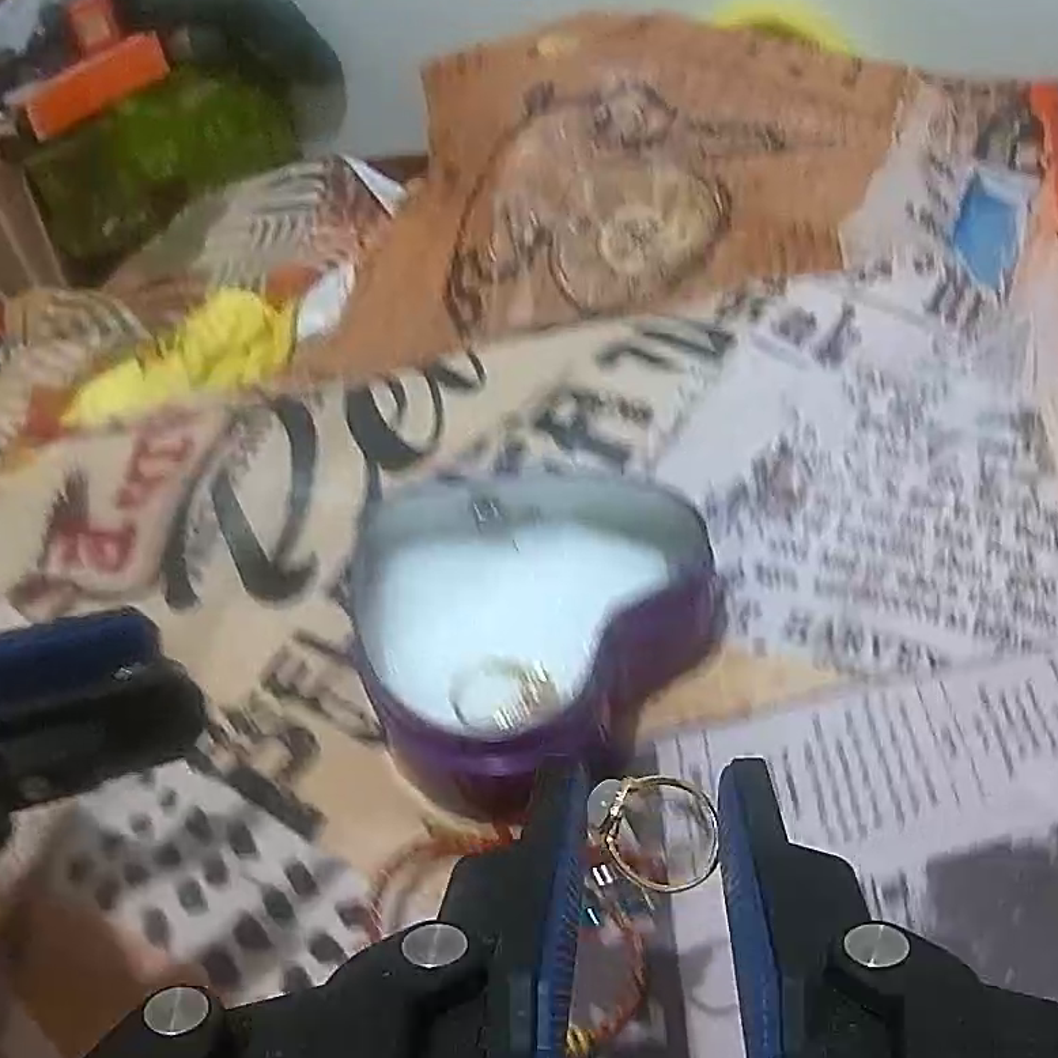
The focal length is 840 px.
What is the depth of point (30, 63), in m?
1.120
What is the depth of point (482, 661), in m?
0.211
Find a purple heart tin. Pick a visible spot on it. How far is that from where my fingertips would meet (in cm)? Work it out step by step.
Where the fingertips would meet: at (643, 810), depth ≈ 12.9 cm
Purple heart tin: at (525, 609), depth ≈ 22.5 cm
Ahead = object depth - fingertip depth = 22.5 - 12.9 = 9.6 cm
Right of the fingertips ≈ -3.1 cm
Down from the fingertips ≈ -2.8 cm
Distance = sqrt(ahead^2 + right^2 + down^2) = sqrt(9.6^2 + (-3.1)^2 + (-2.8)^2) = 10.5 cm
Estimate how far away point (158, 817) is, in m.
0.199
